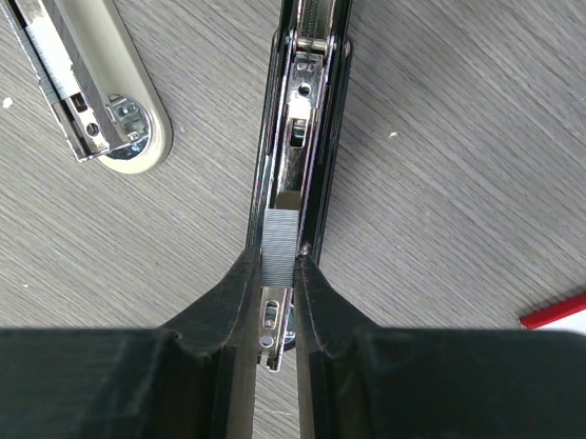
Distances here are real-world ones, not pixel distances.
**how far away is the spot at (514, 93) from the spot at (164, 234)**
6.5 inches

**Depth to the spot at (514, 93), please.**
6.5 inches

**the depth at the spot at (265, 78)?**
6.7 inches

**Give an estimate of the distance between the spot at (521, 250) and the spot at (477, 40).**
3.7 inches

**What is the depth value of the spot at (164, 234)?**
7.9 inches

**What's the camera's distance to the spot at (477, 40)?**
6.3 inches

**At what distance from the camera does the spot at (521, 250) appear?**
7.4 inches

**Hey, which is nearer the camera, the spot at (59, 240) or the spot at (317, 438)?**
the spot at (317, 438)

